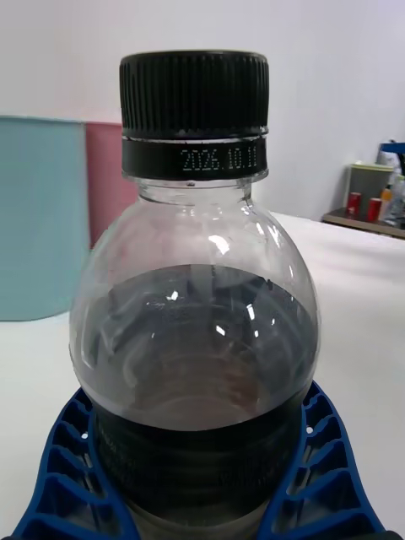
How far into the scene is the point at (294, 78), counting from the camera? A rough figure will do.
995 mm
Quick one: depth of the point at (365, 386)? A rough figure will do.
315 mm
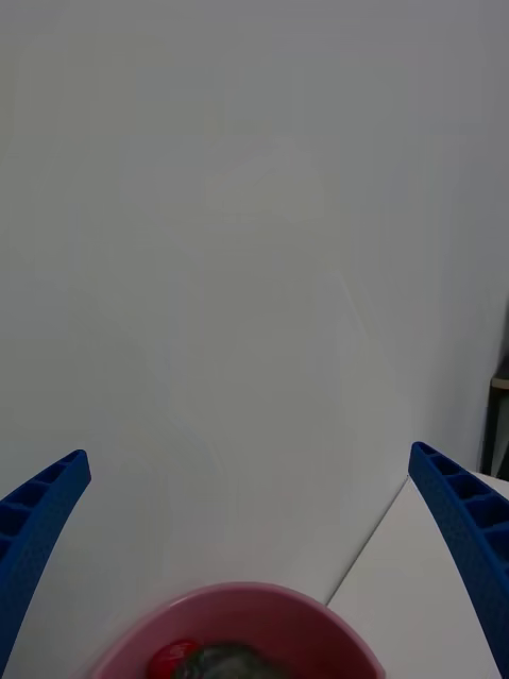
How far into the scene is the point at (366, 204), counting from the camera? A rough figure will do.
415 mm
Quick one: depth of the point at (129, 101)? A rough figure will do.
199 mm
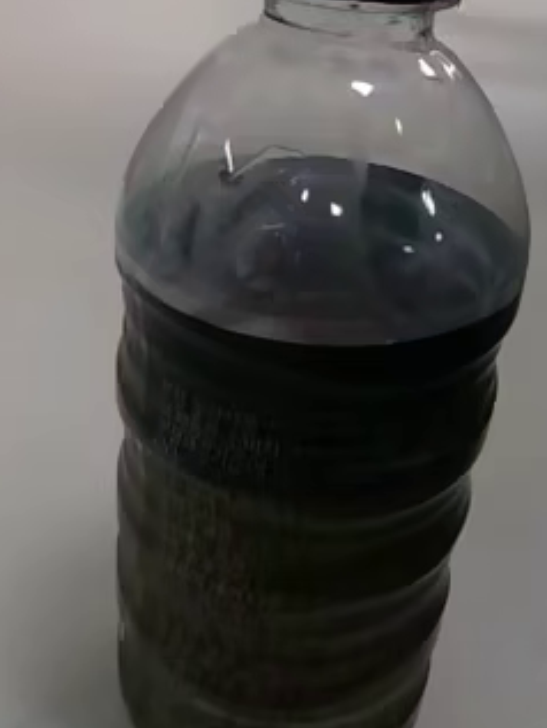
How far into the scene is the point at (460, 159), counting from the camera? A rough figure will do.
129 mm
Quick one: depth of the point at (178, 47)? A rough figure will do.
639 mm
